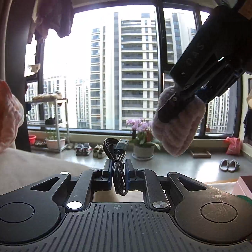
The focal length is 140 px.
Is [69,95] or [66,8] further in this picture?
[69,95]

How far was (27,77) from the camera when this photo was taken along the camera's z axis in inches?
82.64

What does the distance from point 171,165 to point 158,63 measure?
4.516 ft

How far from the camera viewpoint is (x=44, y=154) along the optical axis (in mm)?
1777

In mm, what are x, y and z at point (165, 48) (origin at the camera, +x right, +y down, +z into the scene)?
(584, -1102, 1802)

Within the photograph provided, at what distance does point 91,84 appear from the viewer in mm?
2104

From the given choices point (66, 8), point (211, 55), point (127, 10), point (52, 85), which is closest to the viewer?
point (211, 55)

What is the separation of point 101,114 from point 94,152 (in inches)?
24.84

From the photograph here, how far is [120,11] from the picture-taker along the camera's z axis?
5.803ft

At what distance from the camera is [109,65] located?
2.01 metres

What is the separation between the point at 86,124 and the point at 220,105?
2187mm

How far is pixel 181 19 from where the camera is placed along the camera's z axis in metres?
1.67

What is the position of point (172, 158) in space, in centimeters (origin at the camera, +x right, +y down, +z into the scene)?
(60.5, 41.2, 177.6)

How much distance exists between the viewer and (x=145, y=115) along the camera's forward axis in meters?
2.12

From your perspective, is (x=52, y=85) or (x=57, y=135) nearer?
(x=57, y=135)

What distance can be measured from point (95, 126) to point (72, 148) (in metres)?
0.49

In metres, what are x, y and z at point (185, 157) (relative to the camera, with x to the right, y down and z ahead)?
(0.806, 0.411, 1.800)

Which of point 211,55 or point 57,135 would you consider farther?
point 57,135

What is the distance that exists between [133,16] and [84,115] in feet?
5.83

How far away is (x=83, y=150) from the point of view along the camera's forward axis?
1.85 m

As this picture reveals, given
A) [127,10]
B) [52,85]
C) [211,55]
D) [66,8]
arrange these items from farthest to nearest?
[52,85] > [127,10] > [66,8] > [211,55]

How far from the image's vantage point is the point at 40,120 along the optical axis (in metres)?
2.15

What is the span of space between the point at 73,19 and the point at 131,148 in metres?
2.06
